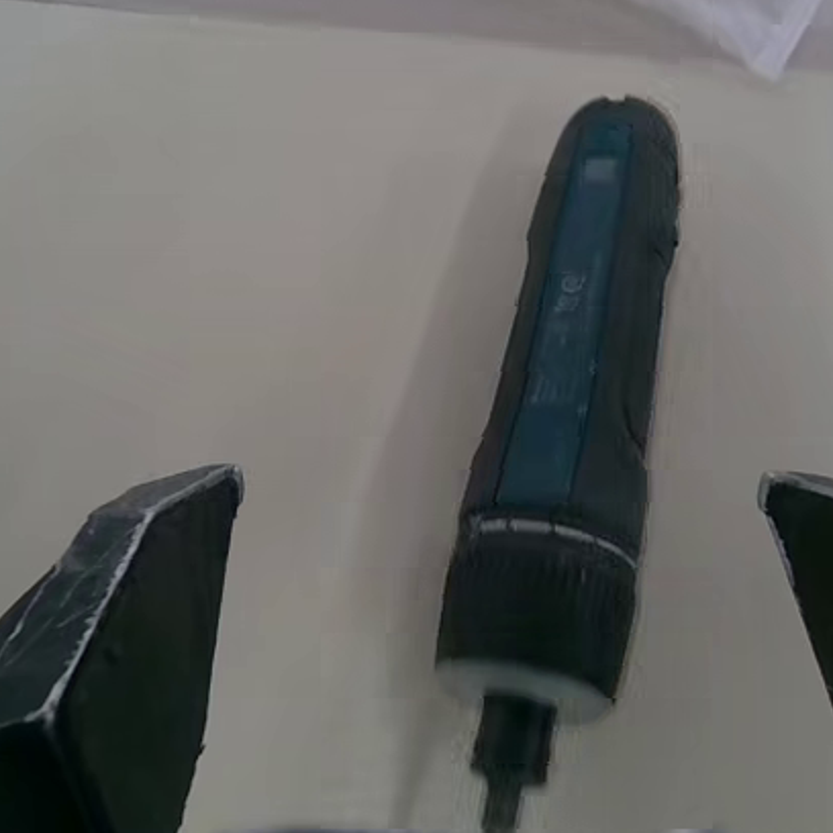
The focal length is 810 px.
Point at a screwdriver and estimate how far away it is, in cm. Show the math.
Position in the image: (574, 405)
Edges: (480, 443), (647, 474)
Apparent span = sqrt((647 - 480)^2 + (474 - 443)^2) = 170 px
Real span ≈ 3.5 cm
Depth = focal length * real span / apparent span = 810 * 3.5 / 170 = 16.7 cm
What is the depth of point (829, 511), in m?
0.09
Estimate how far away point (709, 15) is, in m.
0.30
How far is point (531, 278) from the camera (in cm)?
19.6
